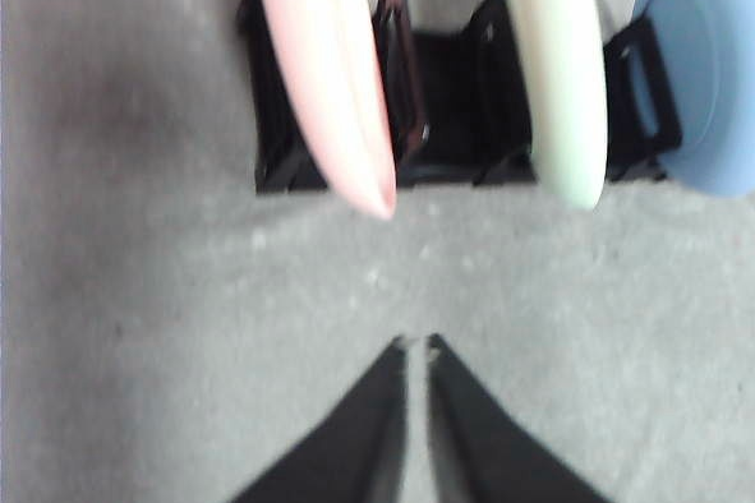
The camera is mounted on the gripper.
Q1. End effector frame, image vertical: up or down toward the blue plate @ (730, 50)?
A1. up

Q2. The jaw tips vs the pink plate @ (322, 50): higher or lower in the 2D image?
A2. lower

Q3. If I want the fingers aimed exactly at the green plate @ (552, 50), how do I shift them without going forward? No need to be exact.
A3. right by 65 mm; up by 47 mm

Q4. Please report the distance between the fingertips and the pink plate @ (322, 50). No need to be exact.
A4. 132 mm

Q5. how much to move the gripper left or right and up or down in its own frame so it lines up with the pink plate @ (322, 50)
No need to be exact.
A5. left by 36 mm; up by 53 mm

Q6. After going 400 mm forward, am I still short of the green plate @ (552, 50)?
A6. nope

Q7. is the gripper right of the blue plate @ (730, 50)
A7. nope

